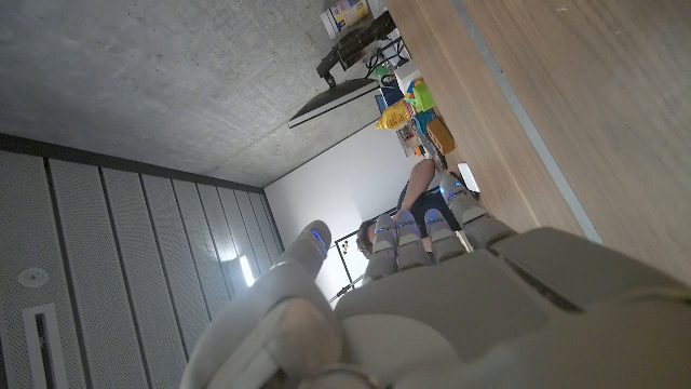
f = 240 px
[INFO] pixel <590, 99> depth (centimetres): 17.4
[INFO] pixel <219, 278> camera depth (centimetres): 168.7
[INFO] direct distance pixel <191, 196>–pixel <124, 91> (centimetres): 76.5
